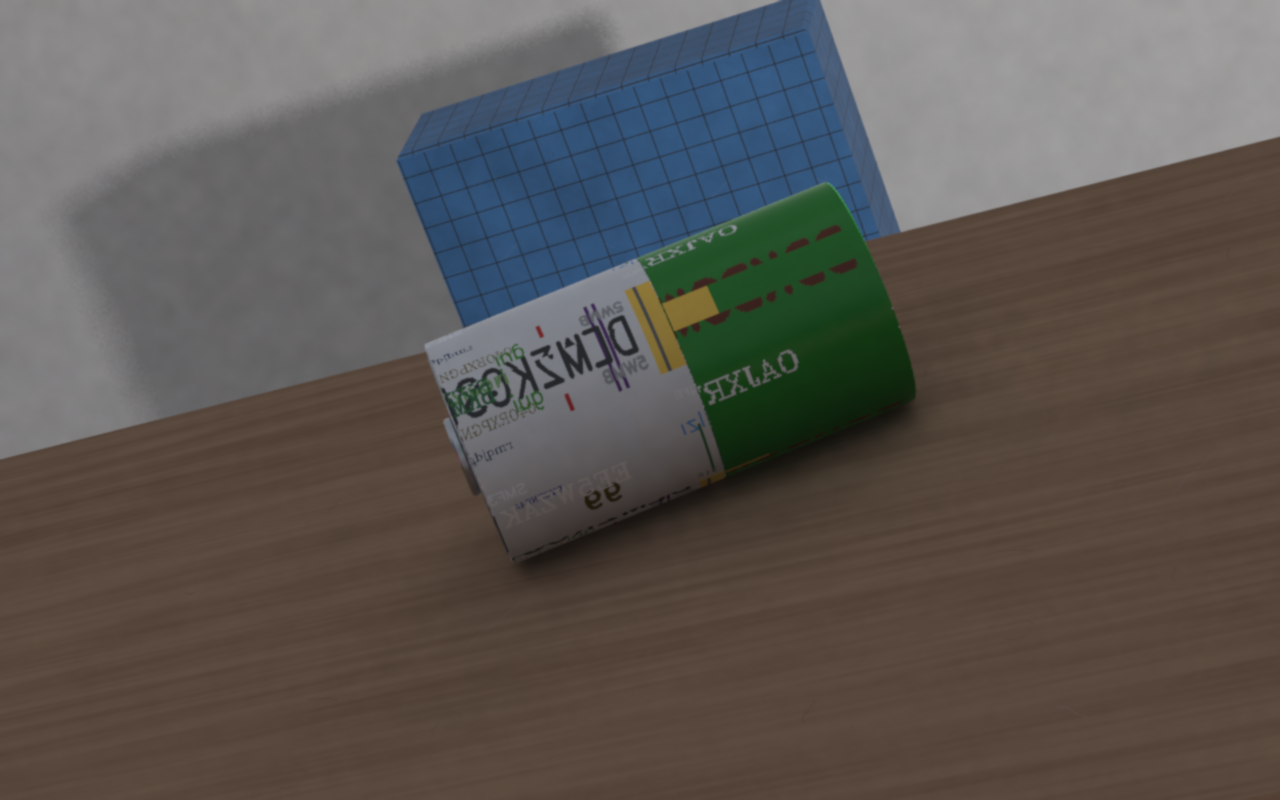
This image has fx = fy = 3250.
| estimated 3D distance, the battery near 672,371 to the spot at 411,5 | 2.85 m |
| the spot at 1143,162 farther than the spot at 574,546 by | 2.68 m |
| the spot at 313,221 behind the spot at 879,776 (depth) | 3.03 m |
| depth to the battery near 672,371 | 0.44 m |
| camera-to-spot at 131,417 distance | 3.55 m |
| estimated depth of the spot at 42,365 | 3.55 m |
